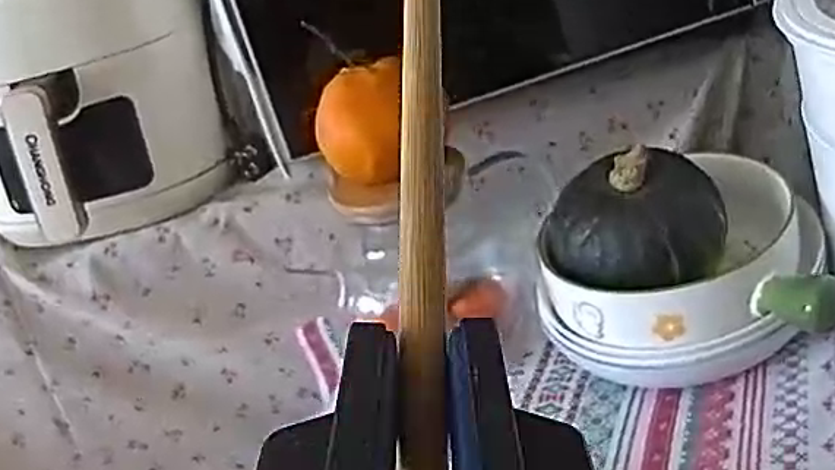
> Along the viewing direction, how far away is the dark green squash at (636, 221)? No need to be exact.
Around 46 cm
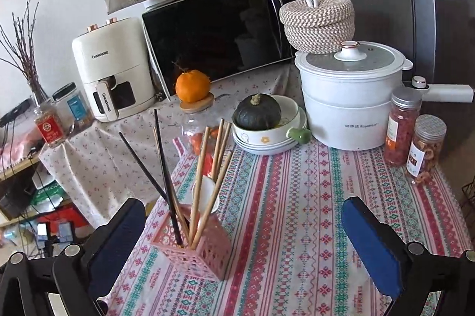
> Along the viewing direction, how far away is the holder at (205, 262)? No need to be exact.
Around 26 cm
